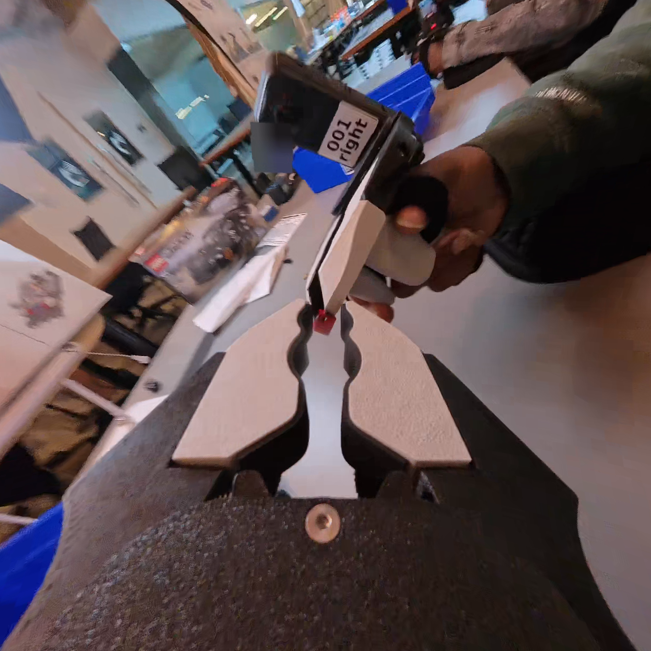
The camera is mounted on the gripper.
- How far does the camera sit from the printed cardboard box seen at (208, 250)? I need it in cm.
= 64.0
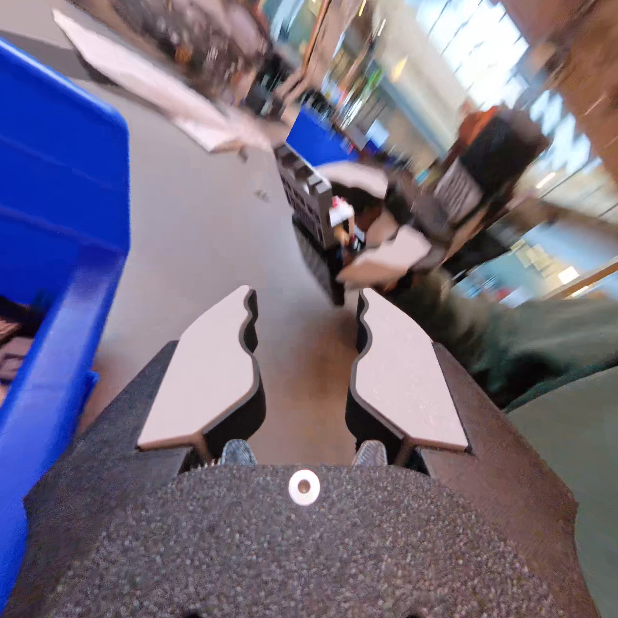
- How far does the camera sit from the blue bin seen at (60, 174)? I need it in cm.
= 9.3
